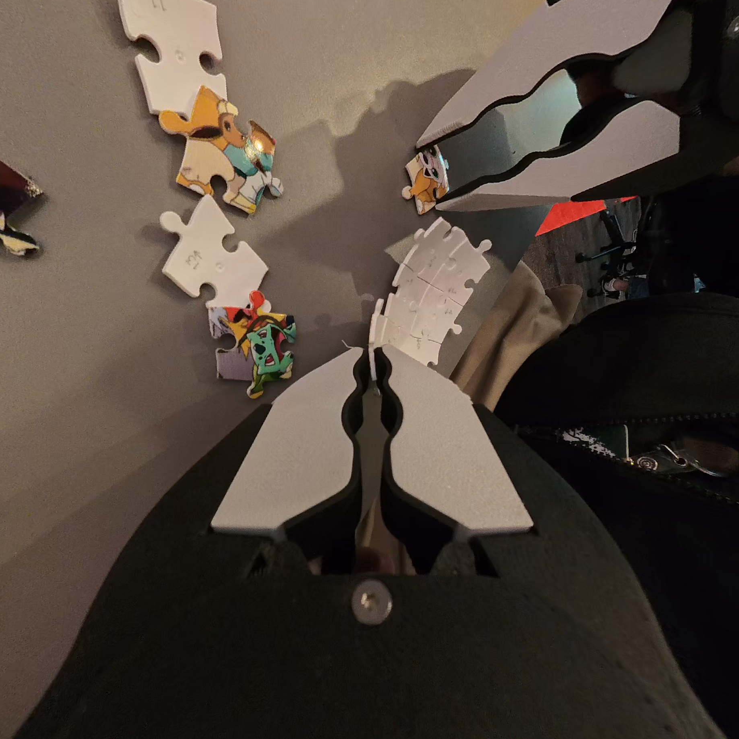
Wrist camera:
Input: Is the spot at pixel 124,55 further back in the scene than the spot at pixel 245,100?
[1] No [2] Yes
Output: [1] No
Input: Quick one: depth of the spot at pixel 39,589?
[1] 139 millimetres [2] 87 millimetres
Output: [2] 87 millimetres
Input: Depth estimate for the spot at pixel 1,82, please.
[1] 77 millimetres [2] 9 millimetres [3] 38 millimetres [4] 19 millimetres
Output: [1] 77 millimetres
Input: Say which is nearer to the lens: the spot at pixel 321,326 or the spot at pixel 148,411.
[1] the spot at pixel 321,326 [2] the spot at pixel 148,411
Output: [2] the spot at pixel 148,411
Input: Can you estimate how far the spot at pixel 245,100 is from the spot at pixel 712,291?
[1] 273 millimetres [2] 827 millimetres [3] 395 millimetres [4] 572 millimetres
Output: [3] 395 millimetres
